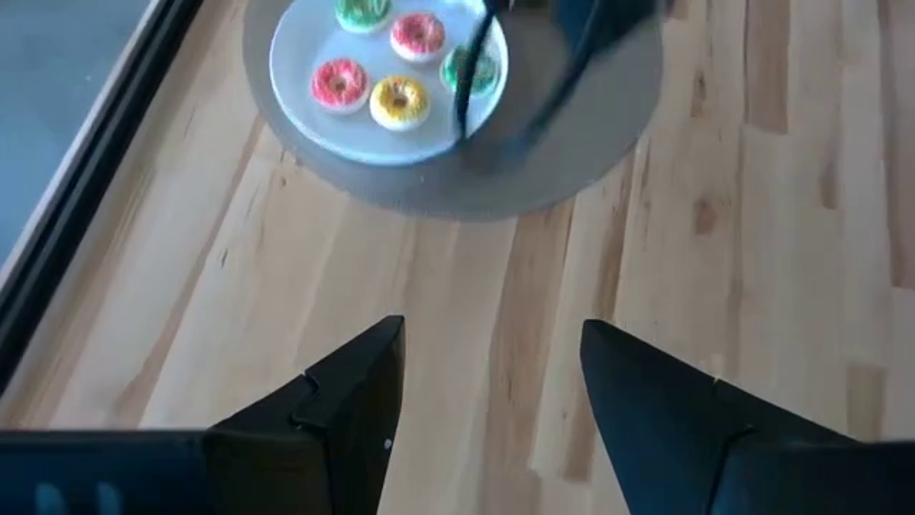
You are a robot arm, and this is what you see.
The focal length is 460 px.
(1) Which side of the plate at <312, 42> would you tap to send it away from the middle of the picture, right or left?
Solution: right
(2) If paper is unrolled rightward across the image from beyond both, which of the green donut at <488, 66> or the pink-and-white donut at <338, 79> vanishes under it second?
Solution: the green donut
(3) Would 'it's to the right of the green donut at <488, 66>' be a correct hint for locating the pink-and-white donut at <338, 79> in this photo?
Solution: no
